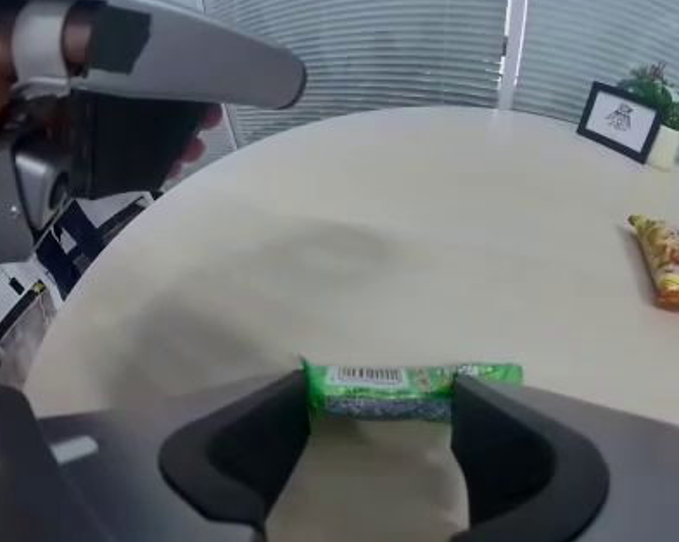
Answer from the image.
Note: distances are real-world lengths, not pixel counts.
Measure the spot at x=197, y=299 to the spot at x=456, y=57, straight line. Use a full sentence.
Between the spot at x=197, y=299 and the spot at x=456, y=57, the distance is 29.6 inches.
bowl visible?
No
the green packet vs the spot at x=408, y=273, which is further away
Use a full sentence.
In terms of distance to the camera, between the green packet and the spot at x=408, y=273 the larger belongs to the spot at x=408, y=273.
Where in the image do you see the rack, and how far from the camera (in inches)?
I don't see a rack.
